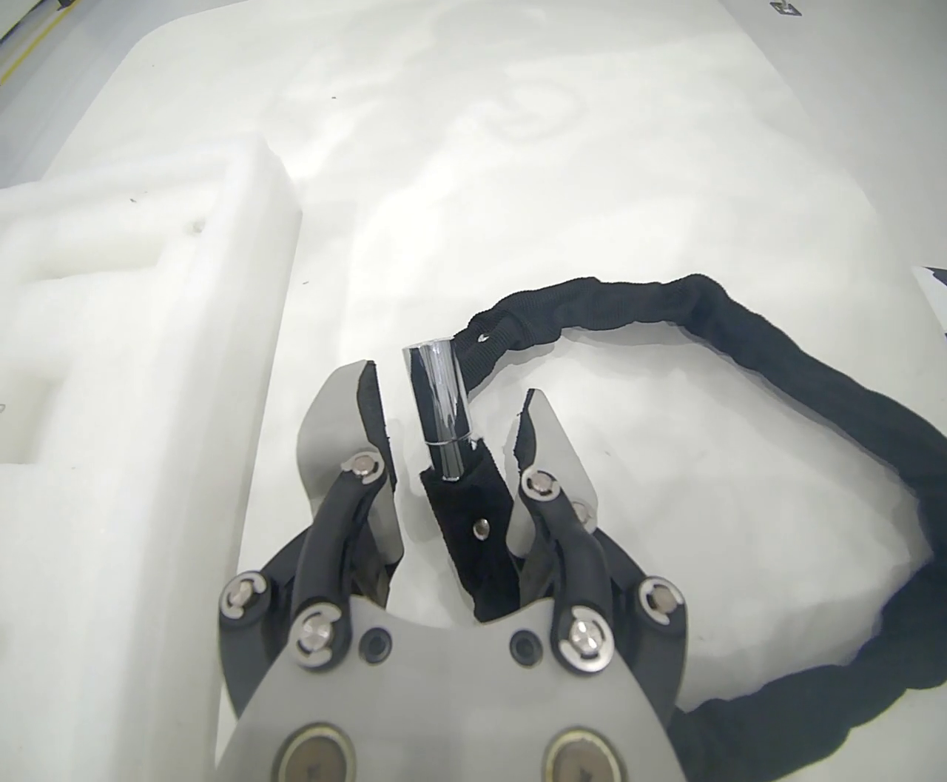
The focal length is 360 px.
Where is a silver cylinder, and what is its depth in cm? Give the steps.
Position in the image: (435, 375)
Edge pixels: (427, 342), (459, 478)
Size in pixels = √((459 − 427)² + (478 − 342)²) = 140 px
Actual size ≈ 4.5 cm
Depth = focal length × actual size / size in pixels = 360 × 4.5 / 140 = 11.6 cm
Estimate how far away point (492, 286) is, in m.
0.184
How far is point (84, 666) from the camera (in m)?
0.097
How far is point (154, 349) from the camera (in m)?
0.143
